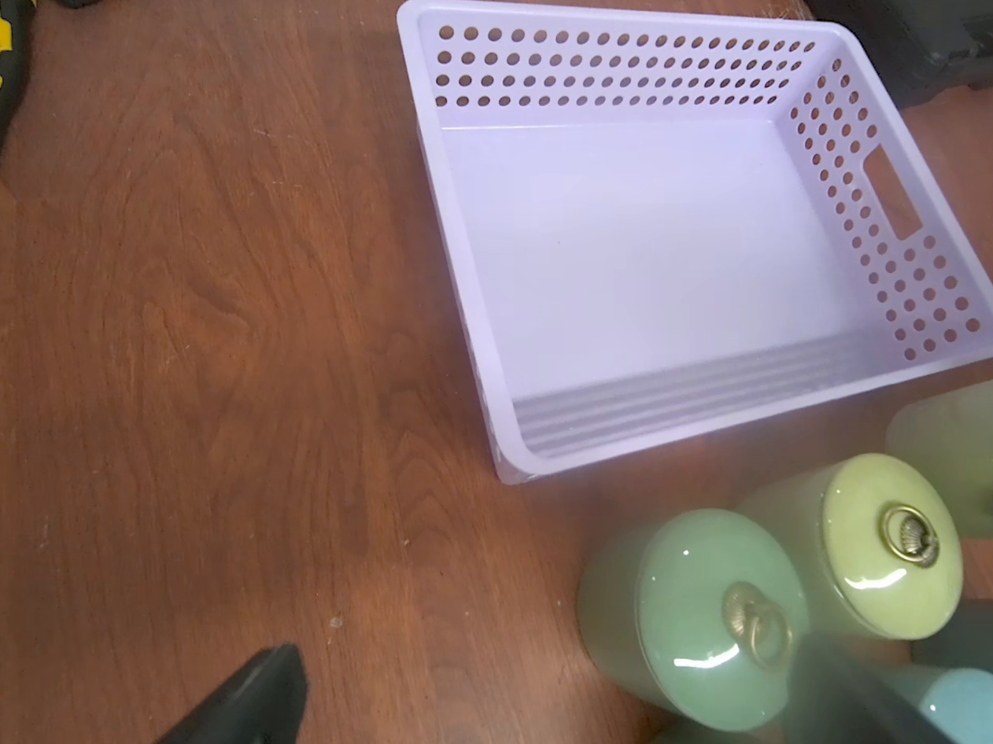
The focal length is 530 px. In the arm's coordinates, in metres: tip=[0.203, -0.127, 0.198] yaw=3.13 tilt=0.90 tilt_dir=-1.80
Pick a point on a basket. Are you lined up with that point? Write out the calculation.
Basket: at (713, 260)
Spot straight below the gripper: (453, 620)
Error right in the image ≈ 0.170 m
Error up in the image ≈ 0.221 m
Image right, in the arm's axes = (cos(yaw), sin(yaw)) = (cos(3.13), sin(3.13)) = (-1.000, 0.012)
Image up, in the arm's axes = (-sin(yaw), cos(yaw)) = (-0.012, -1.000)
Move = error right × image right + error up × image up = 0.170 × (-1.000, 0.012) + 0.221 × (-0.012, -1.000) = (-0.173, -0.219) m
New position = tip + move = (0.203, -0.127) + (-0.173, -0.219) = (0.030, -0.346) m
Distance to move = √((-0.173)² + (-0.219)²) = 0.279 m
Lined up (within 0.02 m)? 0.279 ≥ 0.02, so no
